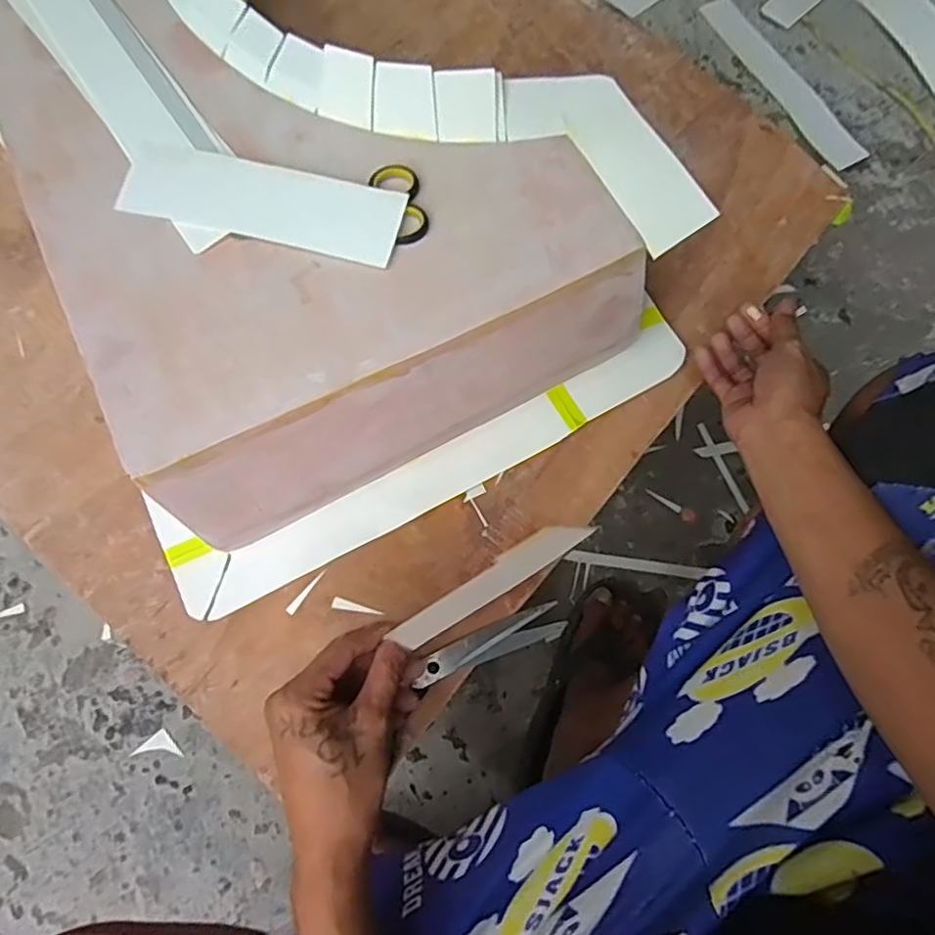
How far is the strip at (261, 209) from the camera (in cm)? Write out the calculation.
Edges: (127, 174), (399, 232)
Physical span ≈ 20.4 cm
Span in the image = √((399 − 127)² + (232 − 174)²) = 278 px
Focal length ≈ 600 px
Depth = focal length × physical span ÷ span in the image = 600 × 20.4 ÷ 278 = 44.0 cm
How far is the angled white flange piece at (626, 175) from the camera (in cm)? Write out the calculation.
Edges: (510, 79), (697, 231)
Physical span ≈ 18.0 cm
Span in the image = √((697 − 510)² + (231 − 79)²) = 241 px
Depth = focal length × physical span ÷ span in the image = 600 × 18.0 ÷ 241 = 44.8 cm
